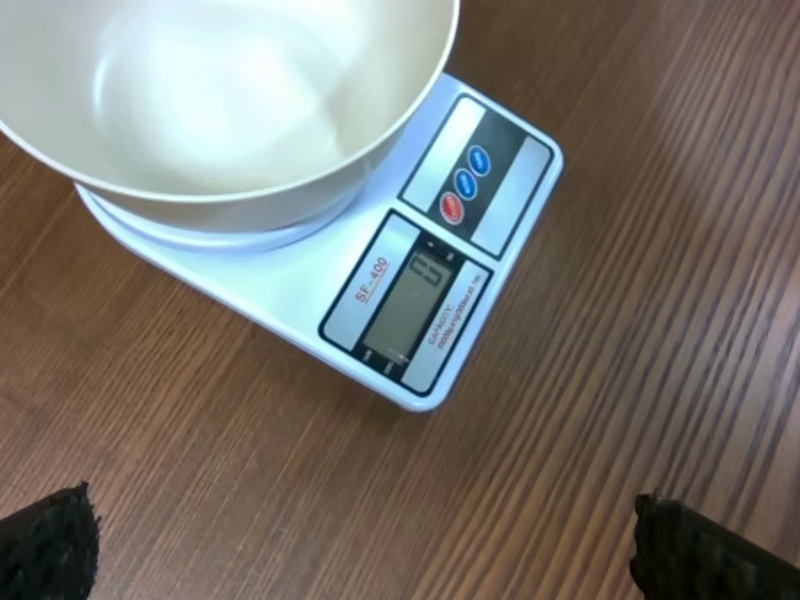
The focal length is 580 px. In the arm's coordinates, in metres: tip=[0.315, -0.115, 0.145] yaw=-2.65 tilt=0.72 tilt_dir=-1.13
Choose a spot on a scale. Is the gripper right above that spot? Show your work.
Scale: at (369, 283)
Where the gripper would land: (357, 494)
Gap right in the image ≈ 0.003 m
Gap up in the image ≈ 0.090 m
Image right, in the arm's axes = (cos(yaw), sin(yaw)) = (cos(-2.65), sin(-2.65)) = (-0.882, -0.472)
Image up, in the arm's axes = (-sin(yaw), cos(yaw)) = (0.472, -0.882)
Move = gap right × image right + gap up × image up = 0.003 × (-0.882, -0.472) + 0.090 × (0.472, -0.882) = (0.040, -0.081) m
Goal = tip + move = (0.315, -0.115) + (0.040, -0.081) = (0.355, -0.196) m
Distance to move = √(0.040² + (-0.081)²) = 0.090 m
Lined up (within 0.02 m)? 0.090 ≥ 0.02, so no
